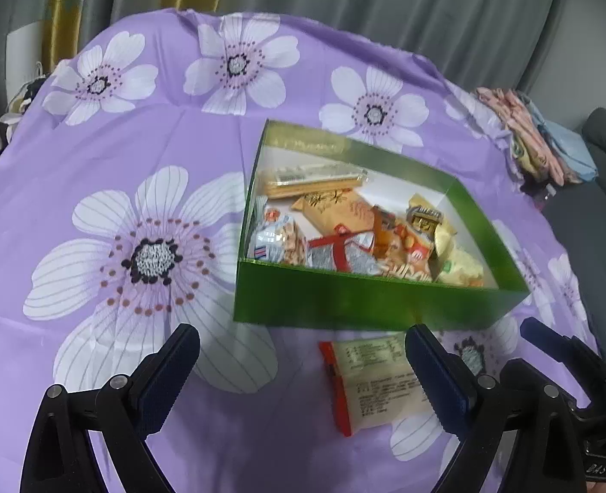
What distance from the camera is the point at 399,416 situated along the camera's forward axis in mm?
147

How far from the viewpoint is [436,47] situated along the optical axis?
75.4cm

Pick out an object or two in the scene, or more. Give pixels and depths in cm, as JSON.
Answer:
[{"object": "packet", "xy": [374, 384], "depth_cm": 15.7}]

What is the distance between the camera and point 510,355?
21.4 cm

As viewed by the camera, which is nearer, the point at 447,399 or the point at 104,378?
the point at 447,399

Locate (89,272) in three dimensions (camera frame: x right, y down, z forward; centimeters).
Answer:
(-17.0, 2.0, 16.0)

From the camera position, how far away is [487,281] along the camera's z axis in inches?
9.63

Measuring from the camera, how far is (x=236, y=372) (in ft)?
0.50

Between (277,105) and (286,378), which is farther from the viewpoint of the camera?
(277,105)

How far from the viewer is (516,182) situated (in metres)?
0.60

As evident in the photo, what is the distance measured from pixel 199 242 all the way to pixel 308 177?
0.391ft

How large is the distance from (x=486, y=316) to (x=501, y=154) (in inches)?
22.79

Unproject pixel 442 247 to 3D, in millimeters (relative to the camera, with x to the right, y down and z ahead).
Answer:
(140, 0, 239)

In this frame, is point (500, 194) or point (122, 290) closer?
point (122, 290)

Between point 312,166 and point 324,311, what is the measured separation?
0.17 metres

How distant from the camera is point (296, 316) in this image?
173 mm

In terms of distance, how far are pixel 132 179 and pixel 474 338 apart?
1.310 feet

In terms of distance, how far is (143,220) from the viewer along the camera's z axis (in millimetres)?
209
